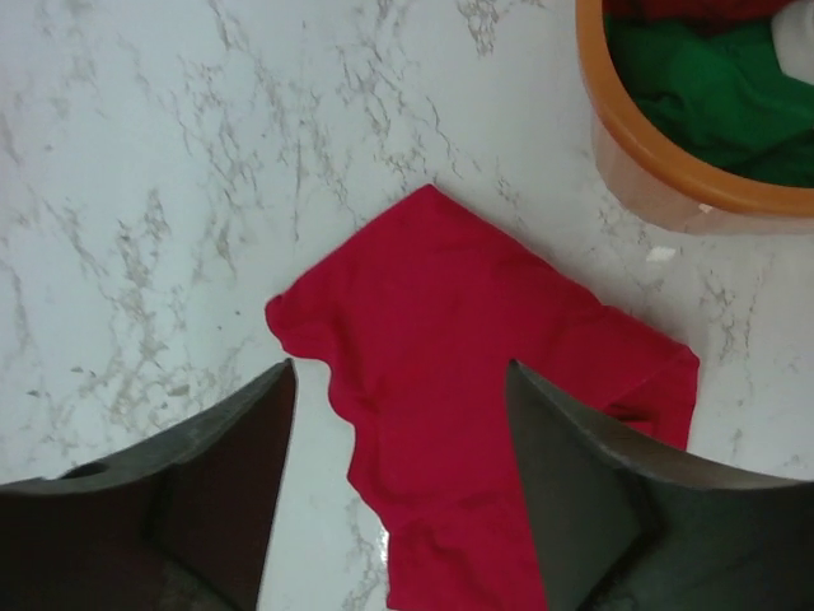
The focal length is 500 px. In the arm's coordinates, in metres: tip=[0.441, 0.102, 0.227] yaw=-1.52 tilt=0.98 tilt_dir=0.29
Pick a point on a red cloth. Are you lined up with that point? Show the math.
Red cloth: pixel (420, 312)
Spot straight below the gripper: (495, 358)
Gap right in the image ≈ -0.055 m
Gap up in the image ≈ 0.033 m
Image right, in the arm's axes = (cos(yaw), sin(yaw)) = (cos(-1.52), sin(-1.52)) = (0.051, -0.999)
Image up, in the arm's axes = (-sin(yaw), cos(yaw)) = (0.999, 0.051)
Move = gap right × image right + gap up × image up = -0.055 × (0.051, -0.999) + 0.033 × (0.999, 0.051) = (0.030, 0.057) m
New position = tip + move = (0.441, 0.102) + (0.030, 0.057) = (0.471, 0.159) m
Distance to move = √(0.030² + 0.057²) = 0.064 m
Lined up (within 0.02 m)? 0.064 ≥ 0.02, so no
